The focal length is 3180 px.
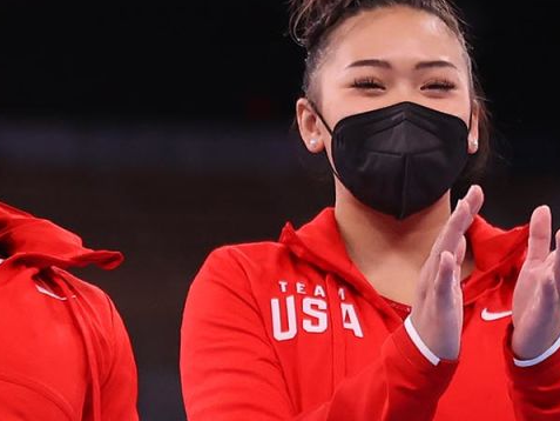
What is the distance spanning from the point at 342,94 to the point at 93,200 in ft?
52.0

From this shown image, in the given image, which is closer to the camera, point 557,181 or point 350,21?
point 350,21

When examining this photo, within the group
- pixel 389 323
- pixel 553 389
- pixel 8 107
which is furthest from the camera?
pixel 8 107

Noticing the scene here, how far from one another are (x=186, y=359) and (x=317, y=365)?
0.19 metres

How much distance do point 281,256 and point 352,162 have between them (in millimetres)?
268

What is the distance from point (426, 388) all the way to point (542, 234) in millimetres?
266

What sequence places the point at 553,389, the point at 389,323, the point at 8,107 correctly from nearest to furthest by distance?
the point at 553,389 < the point at 389,323 < the point at 8,107

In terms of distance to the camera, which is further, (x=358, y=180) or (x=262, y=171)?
(x=262, y=171)

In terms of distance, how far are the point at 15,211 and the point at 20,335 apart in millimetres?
516

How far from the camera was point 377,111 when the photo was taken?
4107 mm

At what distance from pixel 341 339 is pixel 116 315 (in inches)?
11.9

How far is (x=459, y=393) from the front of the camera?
3.99 meters

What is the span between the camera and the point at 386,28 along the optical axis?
4.28 m

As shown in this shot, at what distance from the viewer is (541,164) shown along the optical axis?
823 inches

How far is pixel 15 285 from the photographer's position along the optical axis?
3813mm

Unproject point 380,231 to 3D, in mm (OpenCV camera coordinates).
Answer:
(136, 28, 4305)

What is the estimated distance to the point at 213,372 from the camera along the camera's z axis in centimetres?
399

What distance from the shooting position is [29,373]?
12.1ft

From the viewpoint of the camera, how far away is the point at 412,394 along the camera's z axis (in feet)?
11.3

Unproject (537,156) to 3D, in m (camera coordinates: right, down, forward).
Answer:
(1.68, -0.35, 20.91)

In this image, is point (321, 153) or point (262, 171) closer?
point (321, 153)

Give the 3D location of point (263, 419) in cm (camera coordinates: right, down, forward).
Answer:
(-2, 25, 386)

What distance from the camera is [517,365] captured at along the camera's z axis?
3.55m
